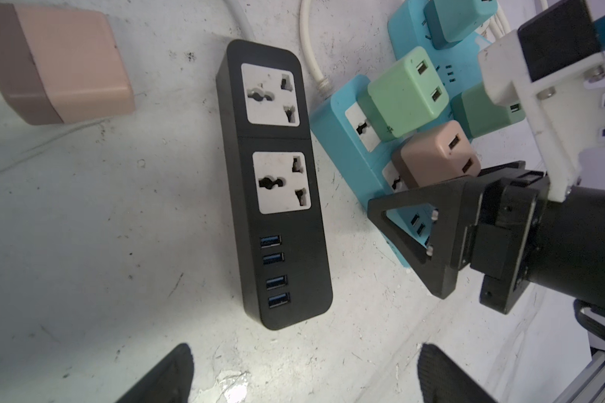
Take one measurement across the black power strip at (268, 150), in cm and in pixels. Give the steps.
Real span ≈ 15.7 cm
Edges: (255, 43), (291, 324)
Apparent span = √((291 − 255)² + (324 − 43)²) = 283 px
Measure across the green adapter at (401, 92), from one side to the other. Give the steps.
Real span ≈ 3.9 cm
Edges: (387, 69), (422, 125)
Apparent span = √((422 − 387)² + (125 − 69)²) = 66 px
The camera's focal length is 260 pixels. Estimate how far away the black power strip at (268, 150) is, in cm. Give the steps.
Distance = focal length × real span ÷ apparent span = 260 × 15.7 ÷ 283 = 14.4 cm
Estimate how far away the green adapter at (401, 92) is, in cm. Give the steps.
Distance = focal length × real span ÷ apparent span = 260 × 3.9 ÷ 66 = 15.4 cm
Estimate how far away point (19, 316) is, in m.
0.117
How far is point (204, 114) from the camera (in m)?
0.167
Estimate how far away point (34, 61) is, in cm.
10.9
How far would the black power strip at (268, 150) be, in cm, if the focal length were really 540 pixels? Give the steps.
Distance = focal length × real span ÷ apparent span = 540 × 15.7 ÷ 283 = 30.0 cm
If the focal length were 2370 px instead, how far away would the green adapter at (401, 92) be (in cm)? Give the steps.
Distance = focal length × real span ÷ apparent span = 2370 × 3.9 ÷ 66 = 140.0 cm
